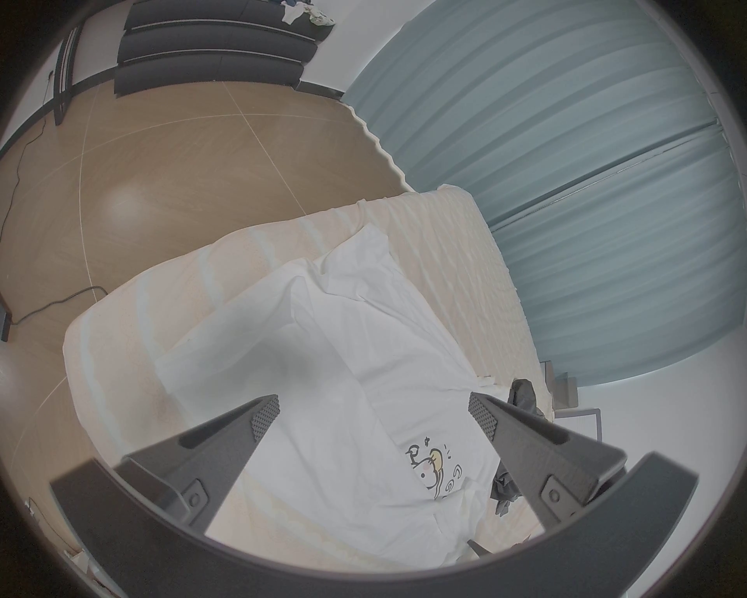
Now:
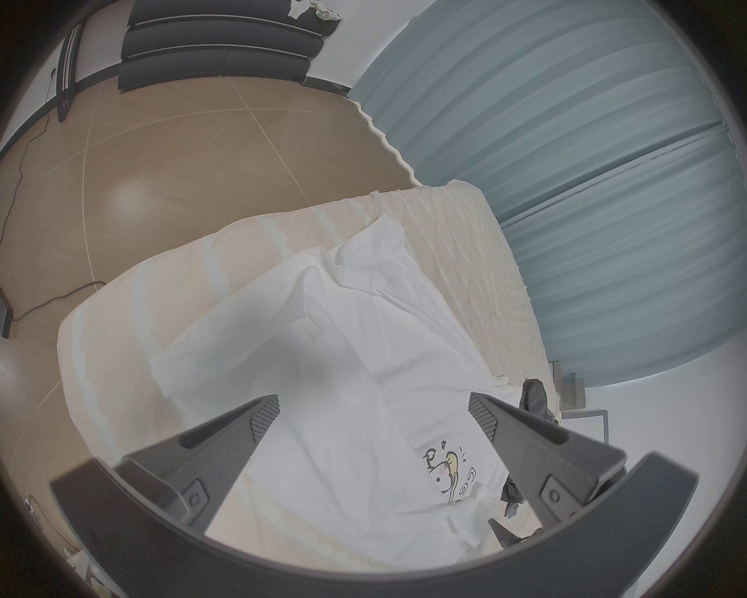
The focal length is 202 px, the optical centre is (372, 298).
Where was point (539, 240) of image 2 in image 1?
[529, 242]
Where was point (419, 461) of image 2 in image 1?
[403, 457]
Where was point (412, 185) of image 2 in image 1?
[402, 190]
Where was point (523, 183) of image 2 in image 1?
[513, 187]
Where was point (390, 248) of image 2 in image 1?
[374, 256]
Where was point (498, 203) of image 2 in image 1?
[492, 205]
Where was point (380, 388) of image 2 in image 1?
[363, 387]
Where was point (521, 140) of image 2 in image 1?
[511, 144]
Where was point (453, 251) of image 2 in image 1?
[438, 256]
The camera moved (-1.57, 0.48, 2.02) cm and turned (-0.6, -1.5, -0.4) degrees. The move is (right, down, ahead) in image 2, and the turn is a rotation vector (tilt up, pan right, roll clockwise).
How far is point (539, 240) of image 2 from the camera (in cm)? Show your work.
Match in image 1: (529, 242)
Lens distortion: too large to triangulate
Depth by eye: about 105.6 cm
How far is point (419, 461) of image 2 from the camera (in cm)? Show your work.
Match in image 1: (403, 457)
Lens distortion: too large to triangulate
Depth by eye: about 22.6 cm
